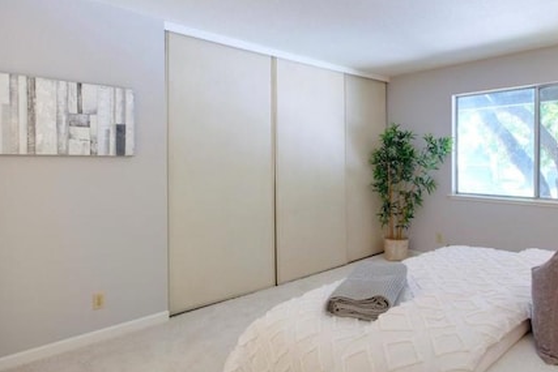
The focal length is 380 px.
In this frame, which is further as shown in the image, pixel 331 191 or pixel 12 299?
pixel 331 191

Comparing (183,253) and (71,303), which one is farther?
(183,253)

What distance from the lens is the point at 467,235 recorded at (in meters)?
4.31

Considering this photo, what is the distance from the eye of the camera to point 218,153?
358 cm

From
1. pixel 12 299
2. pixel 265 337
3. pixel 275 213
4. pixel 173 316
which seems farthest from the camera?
pixel 275 213

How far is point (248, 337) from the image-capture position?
1.76 m

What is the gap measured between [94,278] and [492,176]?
404cm

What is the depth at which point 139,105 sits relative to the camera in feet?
10.1

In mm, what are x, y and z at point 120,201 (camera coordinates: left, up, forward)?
(1148, -100, 3043)

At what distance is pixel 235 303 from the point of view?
3.58m

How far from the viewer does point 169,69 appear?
3.25 metres

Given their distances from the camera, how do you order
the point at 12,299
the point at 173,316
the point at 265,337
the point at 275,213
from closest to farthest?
the point at 265,337 < the point at 12,299 < the point at 173,316 < the point at 275,213

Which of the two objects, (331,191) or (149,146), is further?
(331,191)

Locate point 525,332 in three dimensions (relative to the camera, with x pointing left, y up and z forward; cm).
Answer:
(-100, -59, 148)

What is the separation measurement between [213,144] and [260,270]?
1335 millimetres

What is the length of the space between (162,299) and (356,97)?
313 centimetres

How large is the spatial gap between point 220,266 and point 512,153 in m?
3.35

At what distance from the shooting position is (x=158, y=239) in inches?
128

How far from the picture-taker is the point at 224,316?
130 inches

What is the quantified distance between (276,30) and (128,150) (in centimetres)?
157

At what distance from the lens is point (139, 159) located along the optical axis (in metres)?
3.11

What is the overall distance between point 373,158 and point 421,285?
3.10 m

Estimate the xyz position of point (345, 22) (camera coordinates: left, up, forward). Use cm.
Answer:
(-56, 136, 301)
